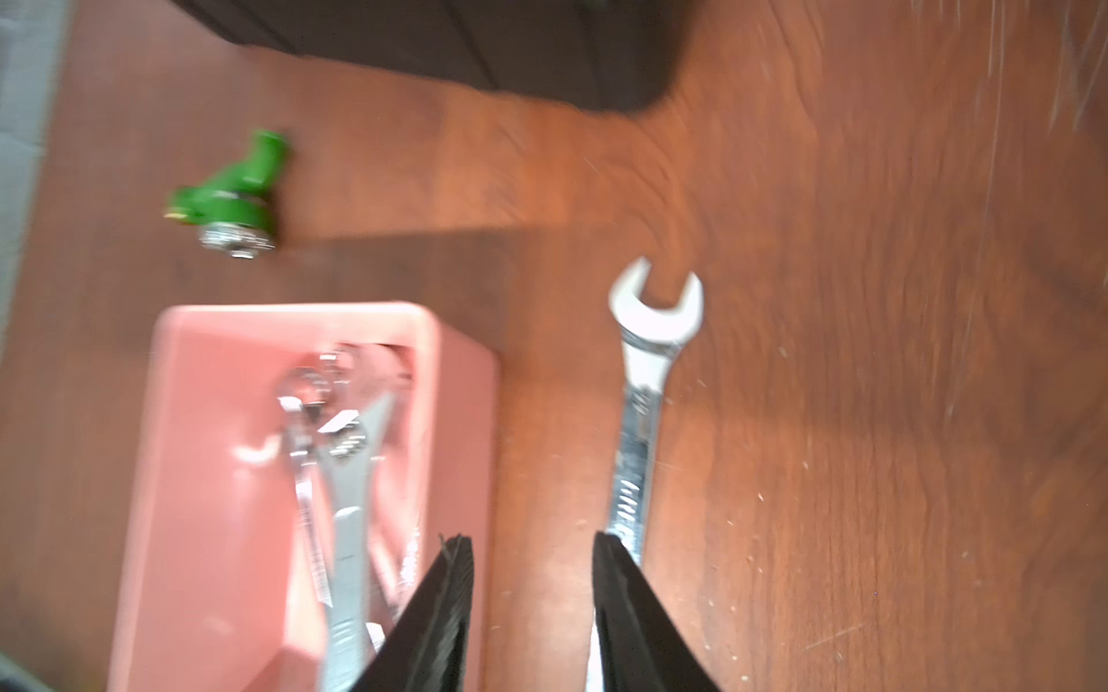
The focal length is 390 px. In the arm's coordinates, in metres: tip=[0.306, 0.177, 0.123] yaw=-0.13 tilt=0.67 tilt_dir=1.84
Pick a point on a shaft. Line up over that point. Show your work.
Shaft: pixel (639, 430)
Going straight down, the gripper lands at: (606, 480)
Error right in the picture ≈ 0.017 m
Error up in the picture ≈ 0.023 m
Picture right, in the arm's axes = (cos(yaw), sin(yaw)) = (cos(-0.13), sin(-0.13)) = (0.992, -0.130)
Picture up, in the arm's axes = (-sin(yaw), cos(yaw)) = (0.130, 0.992)
Move = error right * picture right + error up * picture up = 0.017 * (0.992, -0.130) + 0.023 * (0.130, 0.992) = (0.020, 0.021) m
Target = tip + move = (0.306, 0.177) + (0.020, 0.021) = (0.326, 0.198) m
Length of the move = sqrt(0.020^2 + 0.021^2) = 0.029 m
Already lined up (within 0.02 m)? 0.029 >= 0.02, so no
